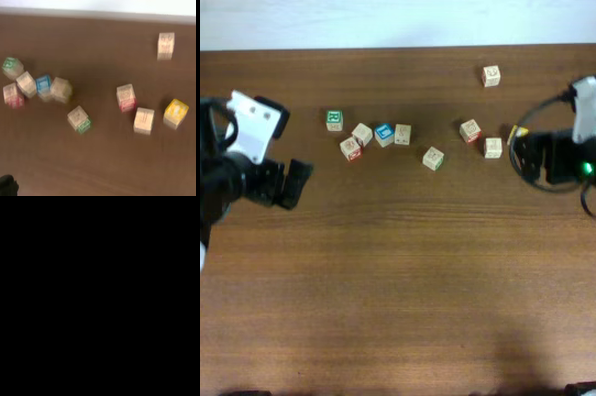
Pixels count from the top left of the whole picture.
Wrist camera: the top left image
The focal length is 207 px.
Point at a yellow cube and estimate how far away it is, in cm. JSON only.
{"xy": [176, 113], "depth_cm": 35.5}
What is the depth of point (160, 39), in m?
0.42
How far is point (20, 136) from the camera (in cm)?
42.3
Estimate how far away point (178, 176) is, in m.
0.34
